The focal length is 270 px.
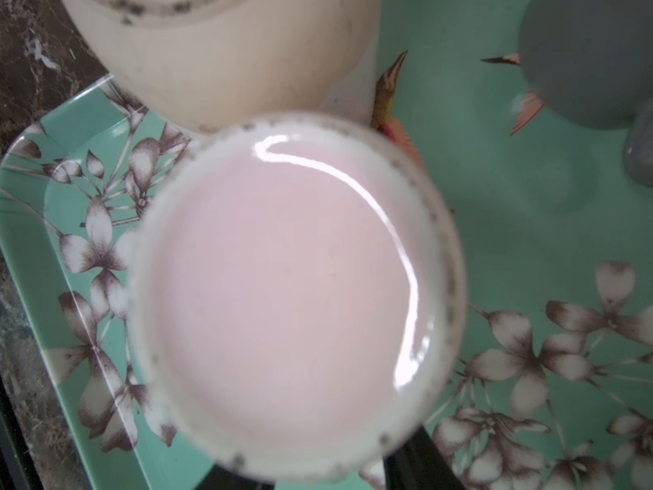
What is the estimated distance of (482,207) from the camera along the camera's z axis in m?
0.136

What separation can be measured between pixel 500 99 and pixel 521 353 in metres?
0.118

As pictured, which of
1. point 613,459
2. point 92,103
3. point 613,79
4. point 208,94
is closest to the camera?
point 208,94

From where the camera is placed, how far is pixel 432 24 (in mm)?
142

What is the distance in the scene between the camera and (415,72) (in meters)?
0.142

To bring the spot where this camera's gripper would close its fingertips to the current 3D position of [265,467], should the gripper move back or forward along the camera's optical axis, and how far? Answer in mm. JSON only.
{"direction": "back", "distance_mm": 53}

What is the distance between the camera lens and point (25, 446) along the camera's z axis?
16.7 cm

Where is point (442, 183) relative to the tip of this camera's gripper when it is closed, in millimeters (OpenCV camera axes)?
(58, -79, 43)

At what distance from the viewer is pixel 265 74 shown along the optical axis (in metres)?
0.064

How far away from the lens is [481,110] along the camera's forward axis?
138mm

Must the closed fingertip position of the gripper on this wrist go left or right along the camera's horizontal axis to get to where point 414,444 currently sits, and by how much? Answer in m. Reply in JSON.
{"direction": "right", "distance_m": 0.020}

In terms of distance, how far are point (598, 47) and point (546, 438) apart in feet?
0.522

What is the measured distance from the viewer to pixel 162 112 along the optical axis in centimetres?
7.7

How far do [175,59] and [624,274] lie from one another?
7.65 inches

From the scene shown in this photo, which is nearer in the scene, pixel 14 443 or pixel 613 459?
pixel 613 459

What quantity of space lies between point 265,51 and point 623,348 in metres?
0.188

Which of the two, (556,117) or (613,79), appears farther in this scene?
(556,117)

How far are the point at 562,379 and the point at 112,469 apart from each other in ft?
0.761

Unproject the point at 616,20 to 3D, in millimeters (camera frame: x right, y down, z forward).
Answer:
(101, -73, 94)

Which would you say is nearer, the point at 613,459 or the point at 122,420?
the point at 613,459

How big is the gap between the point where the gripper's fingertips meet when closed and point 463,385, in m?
0.079

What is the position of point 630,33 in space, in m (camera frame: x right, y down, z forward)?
(0.105, -0.068, 0.093)

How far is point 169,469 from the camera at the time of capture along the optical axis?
152mm

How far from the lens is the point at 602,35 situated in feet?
0.327

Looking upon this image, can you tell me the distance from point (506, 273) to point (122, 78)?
0.163 m

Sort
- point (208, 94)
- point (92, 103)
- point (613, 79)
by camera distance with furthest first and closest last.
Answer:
point (92, 103)
point (613, 79)
point (208, 94)

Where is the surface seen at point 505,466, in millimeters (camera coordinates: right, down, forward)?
(87, 100, 133)
